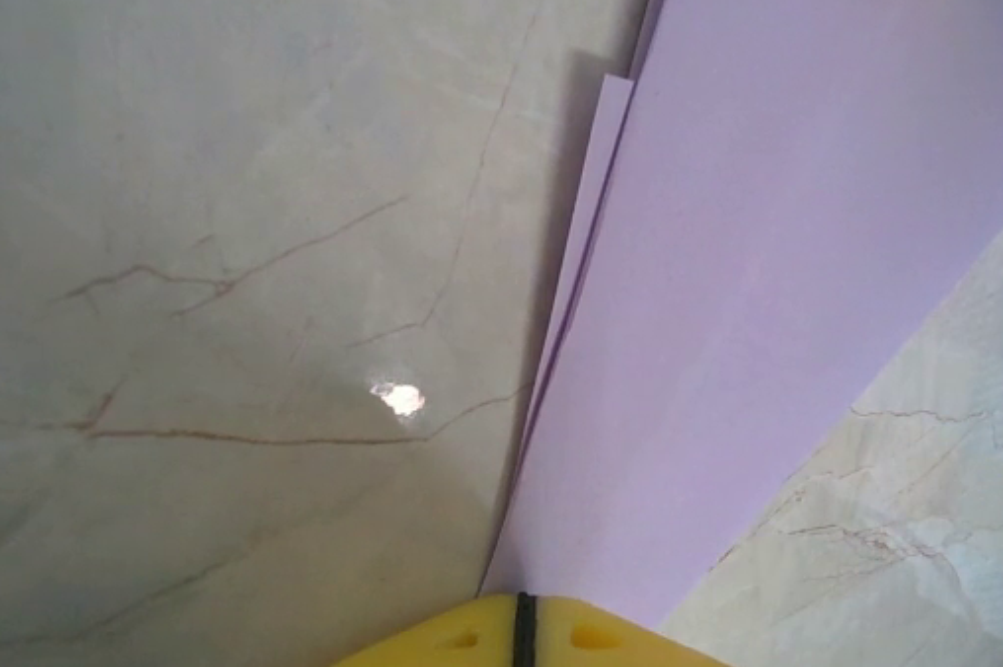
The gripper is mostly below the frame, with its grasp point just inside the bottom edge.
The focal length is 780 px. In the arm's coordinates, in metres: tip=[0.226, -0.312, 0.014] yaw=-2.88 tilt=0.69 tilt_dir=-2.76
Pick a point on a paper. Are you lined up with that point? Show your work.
Paper: at (824, 227)
Where the gripper would land if it went straight down: (508, 631)
Error right in the picture ≈ 0.055 m
Error up in the picture ≈ 0.042 m
Picture right, in the arm's axes = (cos(yaw), sin(yaw)) = (cos(-2.88), sin(-2.88)) = (-0.966, -0.259)
Picture up, in the arm's axes = (-sin(yaw), cos(yaw)) = (0.259, -0.966)
Move = error right * picture right + error up * picture up = 0.055 * (-0.966, -0.259) + 0.042 * (0.259, -0.966) = (-0.042, -0.055) m
Target = tip + move = (0.226, -0.312) + (-0.042, -0.055) = (0.184, -0.367) m
Distance to move = sqrt((-0.042)^2 + (-0.055)^2) = 0.069 m
Lined up (within 0.02 m)? 0.069 >= 0.02, so no
